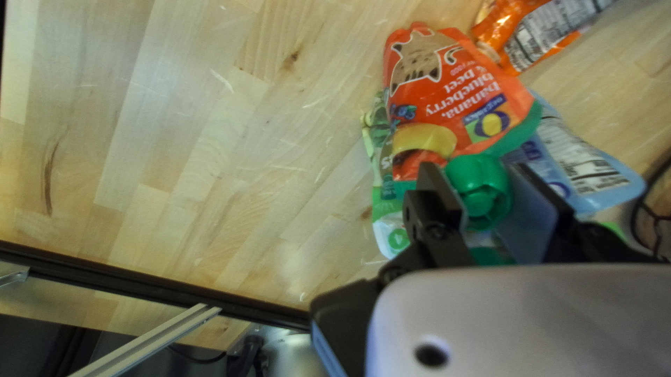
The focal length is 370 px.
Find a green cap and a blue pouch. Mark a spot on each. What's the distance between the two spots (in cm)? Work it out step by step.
Green cap: pixel (482, 190), depth ≈ 14.9 cm
Blue pouch: pixel (584, 164), depth ≈ 20.3 cm
Offset in the image plane ≈ 8.0 cm
Depth offset = 20.3 - 14.9 = 5.4 cm
Distance = √(offset in the image plane² + depth offset²) = √(8.0² + 5.4²) = 9.7 cm
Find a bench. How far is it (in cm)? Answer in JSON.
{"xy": [174, 139], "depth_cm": 29.1}
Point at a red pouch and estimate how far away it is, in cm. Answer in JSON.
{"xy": [454, 105], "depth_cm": 19.4}
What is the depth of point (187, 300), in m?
0.418
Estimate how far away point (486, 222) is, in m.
0.155
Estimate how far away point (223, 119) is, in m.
0.282
